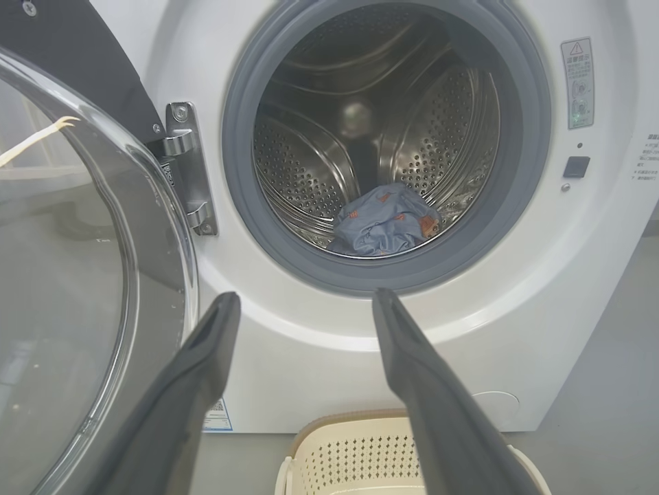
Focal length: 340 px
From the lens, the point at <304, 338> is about 0.435 metres away.
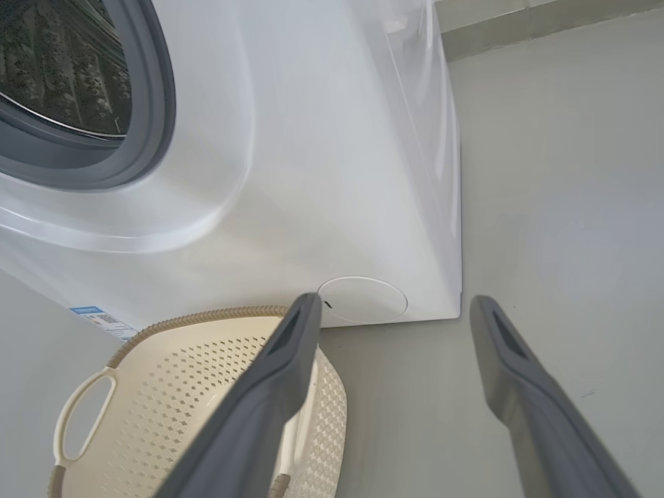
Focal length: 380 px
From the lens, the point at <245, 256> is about 0.403 metres away.
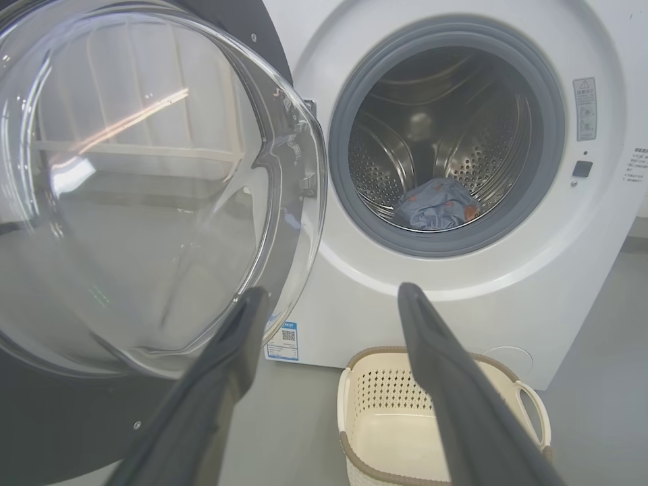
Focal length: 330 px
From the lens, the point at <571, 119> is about 0.400 metres away.
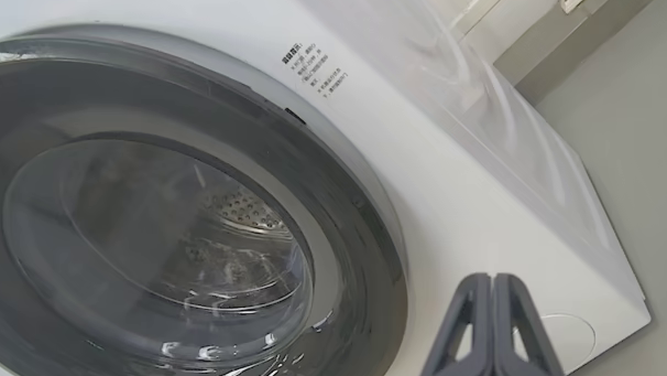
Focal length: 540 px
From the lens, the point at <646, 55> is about 0.924 metres away.
